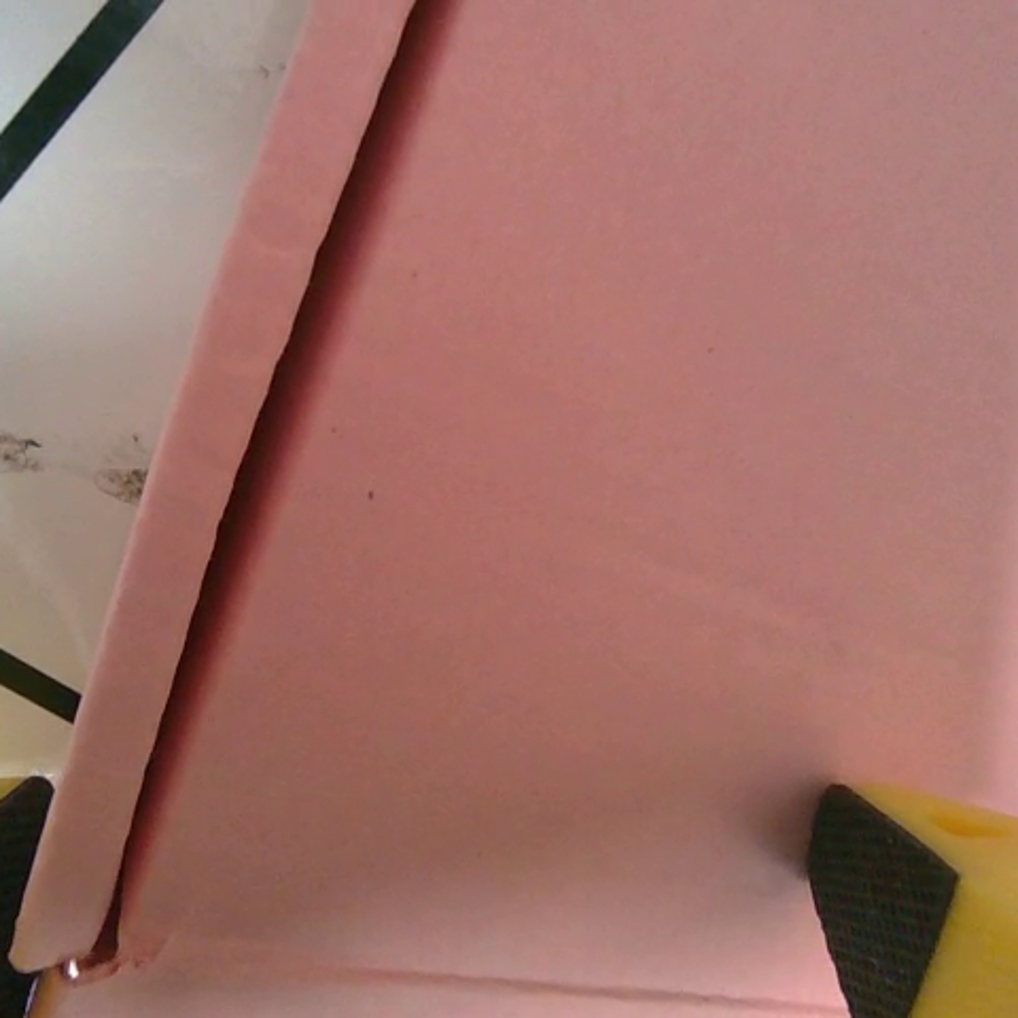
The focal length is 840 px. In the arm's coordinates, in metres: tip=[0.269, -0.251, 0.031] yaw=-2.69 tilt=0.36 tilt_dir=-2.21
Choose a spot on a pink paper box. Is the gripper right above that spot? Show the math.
Pink paper box: at (628, 478)
Going straight down, the gripper lands at: (427, 802)
Offset right in the picture ≈ 0.029 m
Offset up in the picture ≈ 0.034 m
Picture right, in the arm's axes = (cos(yaw), sin(yaw)) = (cos(-2.69), sin(-2.69)) = (-0.900, -0.436)
Picture up, in the arm's axes = (-sin(yaw), cos(yaw)) = (0.436, -0.900)
Move = offset right * picture right + offset up * picture up = 0.029 * (-0.900, -0.436) + 0.034 * (0.436, -0.900) = (-0.011, -0.043) m
Goal = tip + move = (0.269, -0.251) + (-0.011, -0.043) = (0.258, -0.294) m
Distance to move = sqrt((-0.011)^2 + (-0.043)^2) = 0.044 m
Lined up (within 0.02 m)? 0.044 >= 0.02, so no
